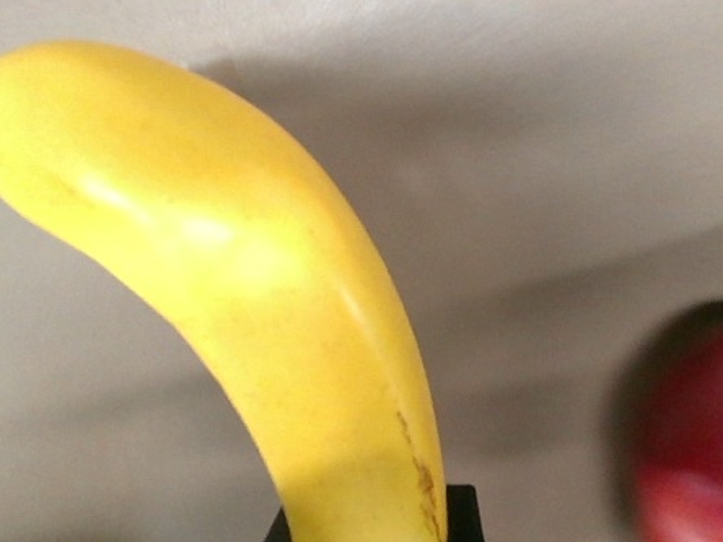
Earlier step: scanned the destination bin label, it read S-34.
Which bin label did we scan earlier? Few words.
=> Bin label S-34
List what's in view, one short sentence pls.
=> A yellow banana, a blurry round red object, dark gripper fingertips and a greyish surface.
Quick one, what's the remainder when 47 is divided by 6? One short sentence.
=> The remainder is 5, since 6 times 7 is 42.
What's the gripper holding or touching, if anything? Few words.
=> A yellow banana
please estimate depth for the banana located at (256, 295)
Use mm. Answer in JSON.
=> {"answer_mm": 103}
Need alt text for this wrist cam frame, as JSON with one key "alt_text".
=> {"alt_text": "A yellow banana between dark gripper fingers over a plain greyish surface, with a blurry red object at the right edge."}
